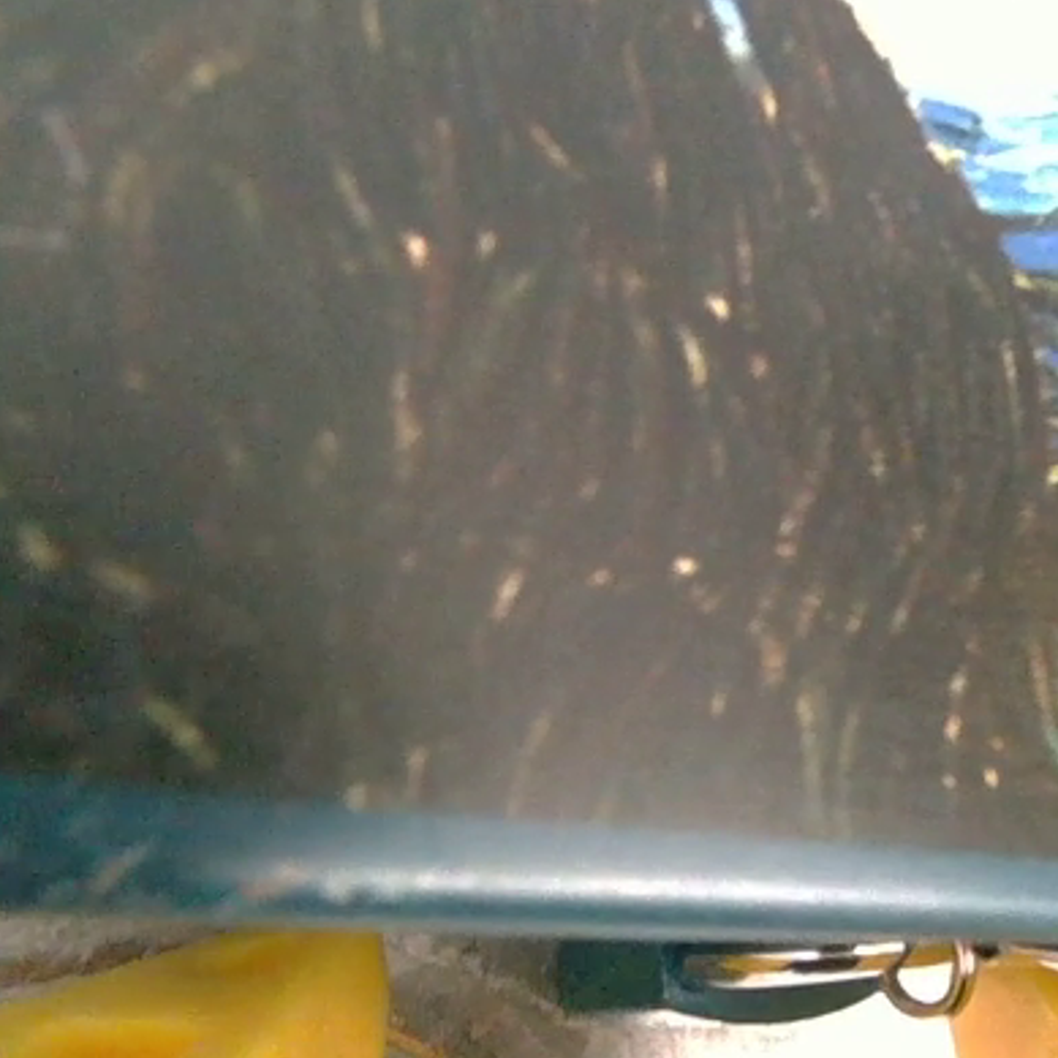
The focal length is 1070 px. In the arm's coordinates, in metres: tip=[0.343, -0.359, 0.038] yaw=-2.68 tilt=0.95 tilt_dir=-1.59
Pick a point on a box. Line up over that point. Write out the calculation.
Box: pixel (586, 319)
Spot straight below the gripper: (655, 958)
Offset right in the picture ≈ -0.032 m
Offset up in the picture ≈ 0.029 m
Picture right, in the arm's axes = (cos(yaw), sin(yaw)) = (cos(-2.68), sin(-2.68)) = (-0.895, -0.445)
Picture up, in the arm's axes = (-sin(yaw), cos(yaw)) = (0.445, -0.895)
Move = offset right · picture right + offset up · picture up = -0.032 · (-0.895, -0.445) + 0.029 · (0.445, -0.895) = (0.042, -0.012) m
Goal = tip + move = (0.343, -0.359) + (0.042, -0.012) = (0.385, -0.371) m
Distance to move = √(0.042² + (-0.012)²) = 0.044 m
Lined up to begin with (within 0.02 m)? 0.044 ≥ 0.02, so no
